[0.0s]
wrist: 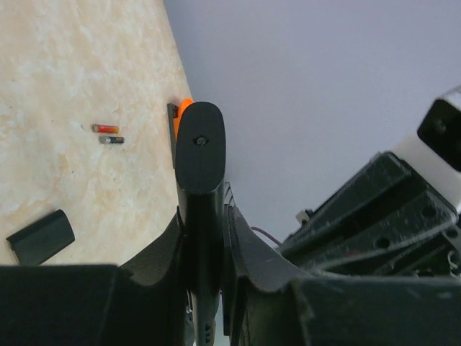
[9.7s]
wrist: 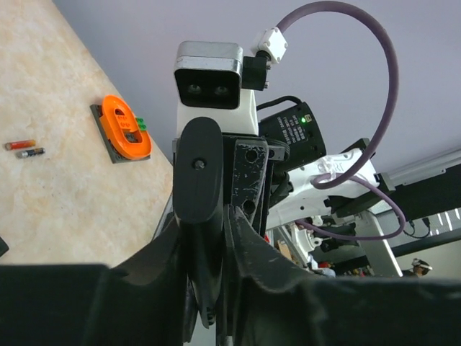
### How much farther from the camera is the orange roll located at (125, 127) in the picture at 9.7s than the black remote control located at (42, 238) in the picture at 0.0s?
35.6 centimeters

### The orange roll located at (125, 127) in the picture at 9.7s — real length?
14.6 centimeters

